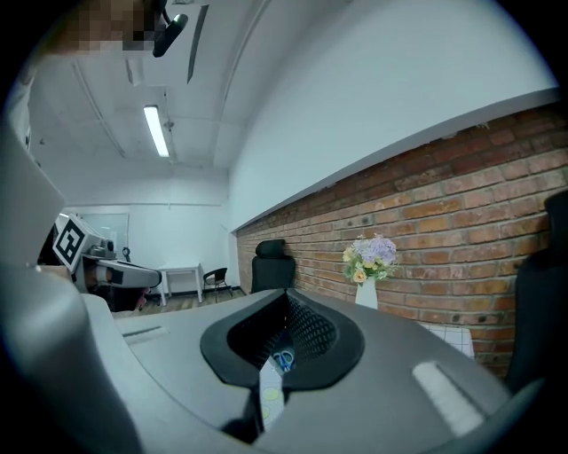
Q: Check the photo: how much farther is point (225, 253) than point (276, 198)? A rough figure will do.
A: 2.0 m
Q: Is point (279, 211) less than 0.8 m from the camera? Reply YES or NO.
A: NO
Q: Report the point-to-point distance between point (279, 211) and point (276, 198). A rough figure will do.
A: 0.3 m
